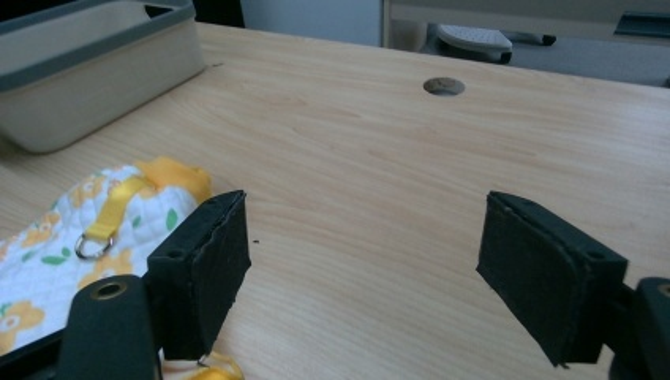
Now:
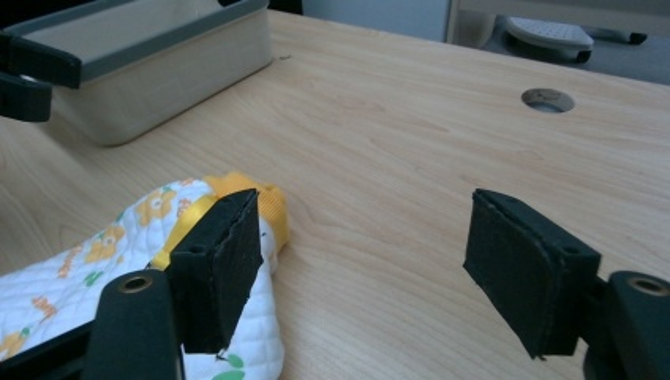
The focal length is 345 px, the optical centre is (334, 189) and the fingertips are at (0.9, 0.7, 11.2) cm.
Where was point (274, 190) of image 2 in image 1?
[200, 172]
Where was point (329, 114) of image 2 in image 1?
[257, 111]
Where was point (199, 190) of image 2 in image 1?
[128, 172]
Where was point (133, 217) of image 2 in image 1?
[67, 202]
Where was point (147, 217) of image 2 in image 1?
[80, 200]
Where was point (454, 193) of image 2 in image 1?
[361, 165]
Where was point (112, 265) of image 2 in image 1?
[48, 243]
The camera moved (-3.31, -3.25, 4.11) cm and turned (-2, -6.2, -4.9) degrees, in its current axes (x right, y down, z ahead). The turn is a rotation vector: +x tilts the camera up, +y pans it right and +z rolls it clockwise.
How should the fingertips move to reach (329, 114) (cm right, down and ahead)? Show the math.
Match in image 1: (257, 111)
Lens distortion: small
With the camera's turn undone = (257, 111) rotated by (2, 6.2, 4.9) degrees = (302, 95)
Parallax in x = 302 - 329 = -27 px
Pixels from centre = 302 - 334 = -32 px
Depth = (focal length * move right - pixels from centre * move ahead) / parallax = (345 * (-3.31) - (-32) * 4.11) / (-27) = (-1141.95 - (-131.52)) / (-27) = -1010.43 / (-27) = 37.4 cm
Right of the camera = (x - centre x) * depth / focal length = (329 - 334) * 37.4 / 345 = -0.5 cm
Down from the camera = (y - centre y) * depth / focal length = (114 - 189) * 37.4 / 345 = -8.1 cm
Offset = (right, down, depth) - fingertips = (-0.5, -8.1, 37.4) - (0.9, 0.7, 11.2) = (-1.4, -8.8, 26.2) cm
If I closed now, would that point be between the fingertips? no
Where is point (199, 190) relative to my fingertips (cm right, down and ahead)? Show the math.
Match in image 1: (128, 172)
Lens distortion: small
With the camera's turn undone = (128, 172) rotated by (2, 6.2, 4.9) degrees = (178, 146)
Parallax in y = 146 - 190 = -44 px
Pixels from centre = 146 - 189 = -43 px
Depth = (focal length * move down - pixels from centre * move ahead) / parallax = (345 * (-3.25) - (-43) * 4.11) / (-44) = (-1121.25 - (-176.73)) / (-44) = -944.52 / (-44) = 21.5 cm
Right of the camera = (x - centre x) * depth / focal length = (199 - 334) * 21.5 / 345 = -8.4 cm
Down from the camera = (y - centre y) * depth / focal length = (190 - 189) * 21.5 / 345 = 0.1 cm
Offset = (right, down, depth) - fingertips = (-8.4, 0.1, 21.5) - (0.9, 0.7, 11.2) = (-9.3, -0.6, 10.3) cm
If I closed now, would that point be between the fingertips? no
